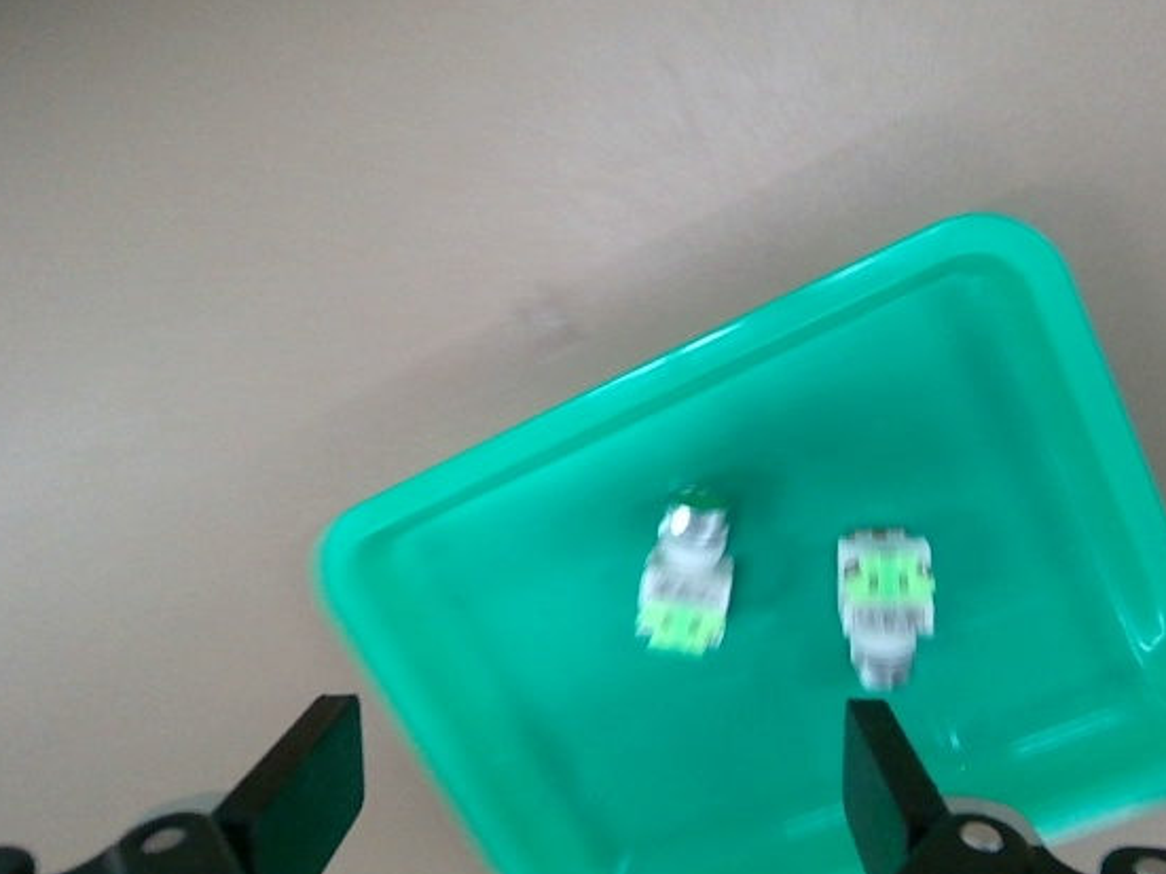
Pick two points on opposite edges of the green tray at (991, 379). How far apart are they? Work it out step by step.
Real span ≈ 32.6 cm
Edge pixels: (429, 767), (1150, 472)
Apparent span = √((1150 − 429)² + (767 − 472)²) = 779 px
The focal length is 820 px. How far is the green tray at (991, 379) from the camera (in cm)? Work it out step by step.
Distance from the camera = focal length × real span ÷ apparent span = 820 × 32.6 ÷ 779 = 34.3 cm
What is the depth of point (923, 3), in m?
0.302
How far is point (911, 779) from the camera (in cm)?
12.0
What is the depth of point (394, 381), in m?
0.362
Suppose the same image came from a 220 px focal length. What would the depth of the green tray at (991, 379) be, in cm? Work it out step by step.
Distance from the camera = focal length × real span ÷ apparent span = 220 × 32.6 ÷ 779 = 9.2 cm
